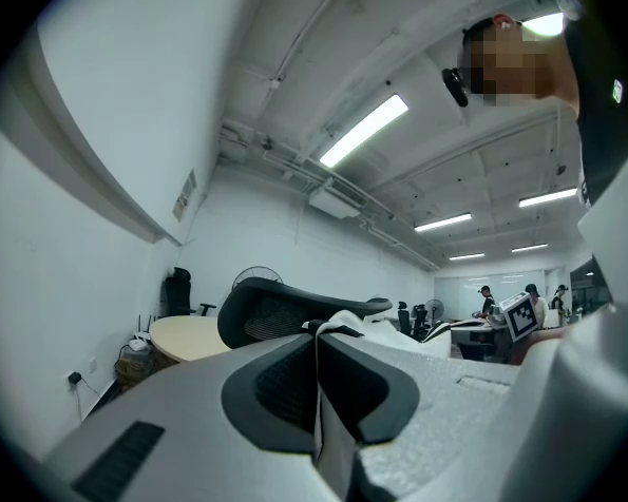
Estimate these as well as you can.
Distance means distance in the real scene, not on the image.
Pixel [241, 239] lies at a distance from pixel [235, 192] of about 0.86 m.
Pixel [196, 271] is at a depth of 2.08 m.
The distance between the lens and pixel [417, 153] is 2.16 m.
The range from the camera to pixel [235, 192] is 2.56 m.
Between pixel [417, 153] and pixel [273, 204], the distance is 2.71 m.
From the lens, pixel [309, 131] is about 2.00 m away.
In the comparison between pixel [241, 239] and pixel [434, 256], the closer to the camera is pixel [241, 239].
